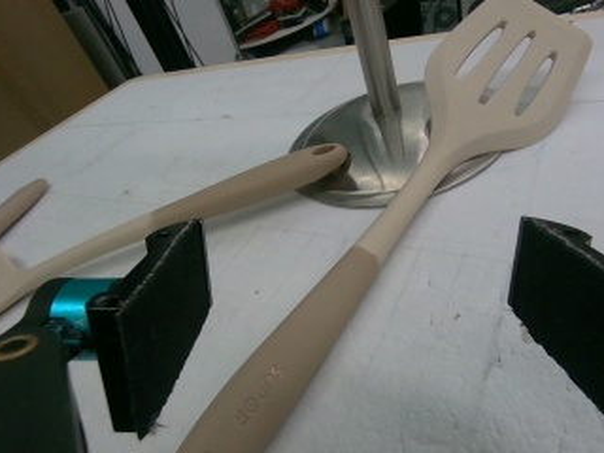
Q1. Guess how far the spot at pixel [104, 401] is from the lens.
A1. 7.1 in

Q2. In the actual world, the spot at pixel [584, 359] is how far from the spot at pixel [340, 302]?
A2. 3.8 in

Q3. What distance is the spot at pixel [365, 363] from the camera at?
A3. 6.1 in

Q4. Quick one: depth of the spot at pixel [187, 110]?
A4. 17.8 in

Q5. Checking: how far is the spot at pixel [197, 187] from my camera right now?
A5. 12.1 in

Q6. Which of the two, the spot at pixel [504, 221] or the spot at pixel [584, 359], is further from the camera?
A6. the spot at pixel [504, 221]

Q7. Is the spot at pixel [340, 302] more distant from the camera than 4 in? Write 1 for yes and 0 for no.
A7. 1

